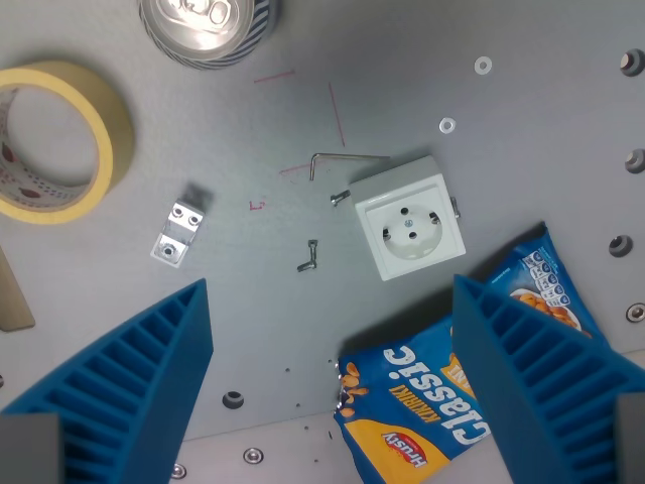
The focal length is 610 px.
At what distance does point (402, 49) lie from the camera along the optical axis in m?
0.410

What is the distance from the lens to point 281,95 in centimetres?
42.1

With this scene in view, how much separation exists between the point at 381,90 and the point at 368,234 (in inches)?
3.93

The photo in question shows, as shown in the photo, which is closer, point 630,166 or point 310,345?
point 630,166

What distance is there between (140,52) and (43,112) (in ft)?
0.265

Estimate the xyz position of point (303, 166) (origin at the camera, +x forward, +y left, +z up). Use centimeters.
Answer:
(44.3, 1.6, 5.9)

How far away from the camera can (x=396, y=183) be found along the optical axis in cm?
41.5

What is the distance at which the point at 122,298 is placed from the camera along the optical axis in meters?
0.485

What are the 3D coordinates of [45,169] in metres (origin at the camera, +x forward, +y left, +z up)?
(0.440, 0.201, 0.056)

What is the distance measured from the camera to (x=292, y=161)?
0.441 metres

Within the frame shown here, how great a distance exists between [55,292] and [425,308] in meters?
0.293

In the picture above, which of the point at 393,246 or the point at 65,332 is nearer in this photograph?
the point at 393,246

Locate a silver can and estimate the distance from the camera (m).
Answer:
(207, 28), 0.345 m

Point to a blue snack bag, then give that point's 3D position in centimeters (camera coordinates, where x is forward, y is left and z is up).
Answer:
[443, 403], at (48.0, -9.3, -12.2)

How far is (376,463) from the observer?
1.671 ft

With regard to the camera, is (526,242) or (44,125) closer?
(44,125)

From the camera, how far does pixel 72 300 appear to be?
0.485 metres

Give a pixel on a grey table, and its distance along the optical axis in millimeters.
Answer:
(251,333), 499 millimeters

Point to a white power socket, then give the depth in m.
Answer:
(409,228), 0.429 m

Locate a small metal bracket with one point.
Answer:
(179,232)

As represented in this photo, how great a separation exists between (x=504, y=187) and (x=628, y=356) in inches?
7.64

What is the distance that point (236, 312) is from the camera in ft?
1.611

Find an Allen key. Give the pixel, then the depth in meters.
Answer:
[348,156], 0.439 meters
